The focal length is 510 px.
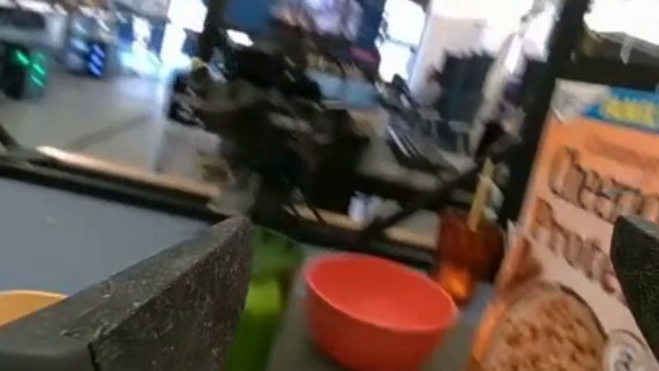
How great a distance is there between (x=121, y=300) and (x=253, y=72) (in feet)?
1.815

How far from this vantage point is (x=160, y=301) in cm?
7.8

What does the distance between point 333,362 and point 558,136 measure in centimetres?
29.6

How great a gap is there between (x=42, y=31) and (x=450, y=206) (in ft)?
16.019

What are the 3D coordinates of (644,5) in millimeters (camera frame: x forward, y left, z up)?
(4242, -2895, 1661)

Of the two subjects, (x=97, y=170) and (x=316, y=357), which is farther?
(x=97, y=170)

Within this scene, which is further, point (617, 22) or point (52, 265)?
point (617, 22)

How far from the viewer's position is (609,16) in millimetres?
4300

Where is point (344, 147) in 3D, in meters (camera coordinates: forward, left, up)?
(1.024, -0.033, 0.078)

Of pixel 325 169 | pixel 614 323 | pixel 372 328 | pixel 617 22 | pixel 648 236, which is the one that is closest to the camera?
pixel 648 236

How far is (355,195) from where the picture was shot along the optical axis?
1.077 meters

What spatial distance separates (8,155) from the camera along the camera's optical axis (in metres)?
0.761

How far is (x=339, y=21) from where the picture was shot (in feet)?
3.963

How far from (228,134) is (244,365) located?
242mm

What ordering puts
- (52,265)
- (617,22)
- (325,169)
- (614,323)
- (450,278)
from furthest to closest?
(617,22) → (325,169) → (450,278) → (52,265) → (614,323)

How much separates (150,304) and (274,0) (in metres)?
1.025

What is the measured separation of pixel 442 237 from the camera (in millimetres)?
682

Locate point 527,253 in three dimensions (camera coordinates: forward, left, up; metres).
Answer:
(0.430, -0.173, -0.060)

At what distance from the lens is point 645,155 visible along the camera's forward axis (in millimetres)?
327

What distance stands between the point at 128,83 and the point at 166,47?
0.498m

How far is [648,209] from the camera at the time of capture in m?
0.316

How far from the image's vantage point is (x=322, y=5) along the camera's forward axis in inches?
44.77

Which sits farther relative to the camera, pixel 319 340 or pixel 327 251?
pixel 327 251
